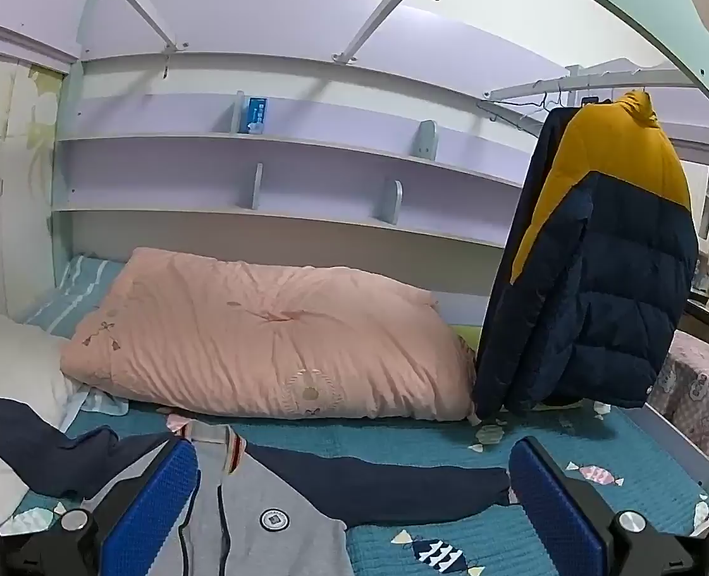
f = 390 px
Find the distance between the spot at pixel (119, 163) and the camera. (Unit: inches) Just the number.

47.7

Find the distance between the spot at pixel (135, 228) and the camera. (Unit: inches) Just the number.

51.4

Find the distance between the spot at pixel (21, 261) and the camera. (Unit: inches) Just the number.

37.7

